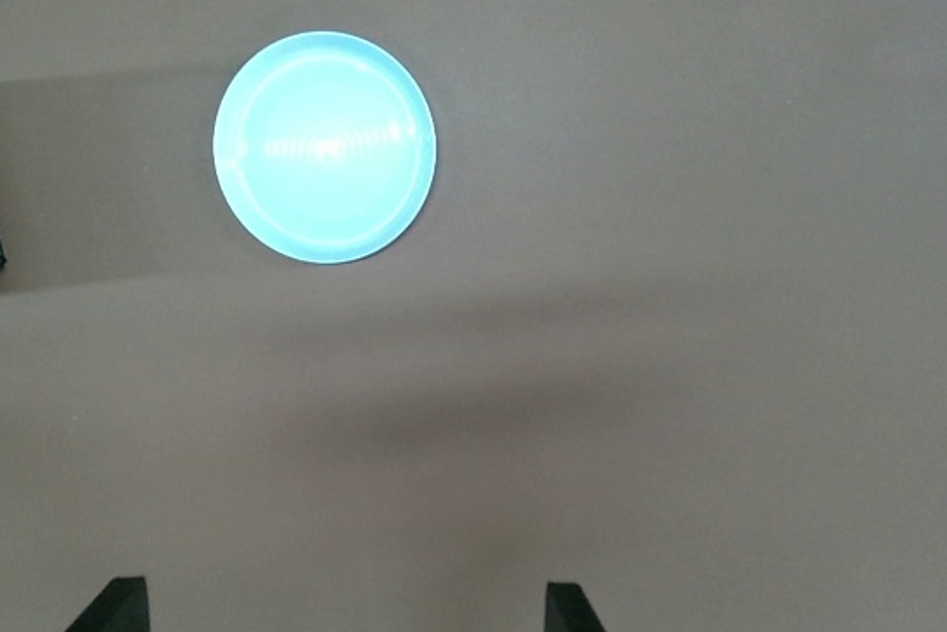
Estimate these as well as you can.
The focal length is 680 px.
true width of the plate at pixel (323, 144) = 0.187 meters.
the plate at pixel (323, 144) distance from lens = 0.572 meters.
